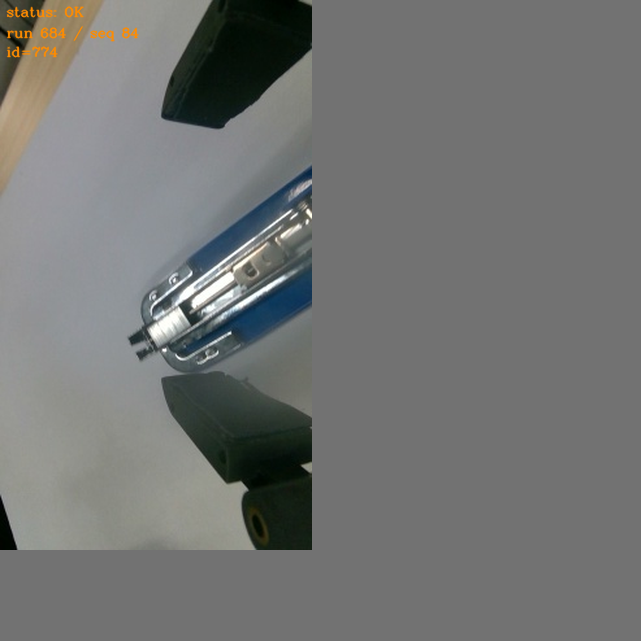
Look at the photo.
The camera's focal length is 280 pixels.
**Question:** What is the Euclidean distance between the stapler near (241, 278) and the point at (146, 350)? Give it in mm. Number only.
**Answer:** 63

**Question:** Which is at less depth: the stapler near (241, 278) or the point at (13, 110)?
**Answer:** stapler near (241, 278)

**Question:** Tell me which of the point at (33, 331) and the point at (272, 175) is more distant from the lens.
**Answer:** point at (33, 331)

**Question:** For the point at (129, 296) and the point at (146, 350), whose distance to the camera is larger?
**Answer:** point at (129, 296)

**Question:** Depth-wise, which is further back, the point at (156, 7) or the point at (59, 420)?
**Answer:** point at (59, 420)

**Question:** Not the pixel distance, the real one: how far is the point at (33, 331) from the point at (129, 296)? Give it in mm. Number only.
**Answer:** 128

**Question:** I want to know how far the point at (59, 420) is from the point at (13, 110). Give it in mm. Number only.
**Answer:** 316

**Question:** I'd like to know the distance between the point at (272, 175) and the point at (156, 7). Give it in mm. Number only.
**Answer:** 129

